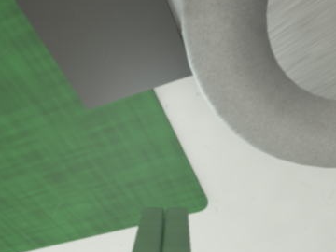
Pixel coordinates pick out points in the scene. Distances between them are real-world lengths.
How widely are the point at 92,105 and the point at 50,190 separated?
0.092 metres

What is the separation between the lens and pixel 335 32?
0.516ft

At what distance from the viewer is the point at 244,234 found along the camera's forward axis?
0.263 meters

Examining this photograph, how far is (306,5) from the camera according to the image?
15.2 cm

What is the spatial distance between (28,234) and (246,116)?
222mm

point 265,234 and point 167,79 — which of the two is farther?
point 265,234

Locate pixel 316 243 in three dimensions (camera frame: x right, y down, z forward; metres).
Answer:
(0.134, 0.106, 0.264)

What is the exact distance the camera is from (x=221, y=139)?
20.7cm

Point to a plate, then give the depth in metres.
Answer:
(306,59), 0.167 metres

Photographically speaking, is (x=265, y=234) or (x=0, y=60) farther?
(x=265, y=234)

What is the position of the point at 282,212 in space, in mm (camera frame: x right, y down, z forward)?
(94, 71, 244)

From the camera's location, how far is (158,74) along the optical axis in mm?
178

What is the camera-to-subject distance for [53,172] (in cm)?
23.3

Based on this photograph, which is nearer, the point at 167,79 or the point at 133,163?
the point at 167,79

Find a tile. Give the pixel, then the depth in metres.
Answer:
(107, 30), 0.167 metres

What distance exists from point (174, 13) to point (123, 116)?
2.78 inches

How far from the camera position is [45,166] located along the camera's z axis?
230 mm

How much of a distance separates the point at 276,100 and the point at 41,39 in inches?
5.26

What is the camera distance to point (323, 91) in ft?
0.579
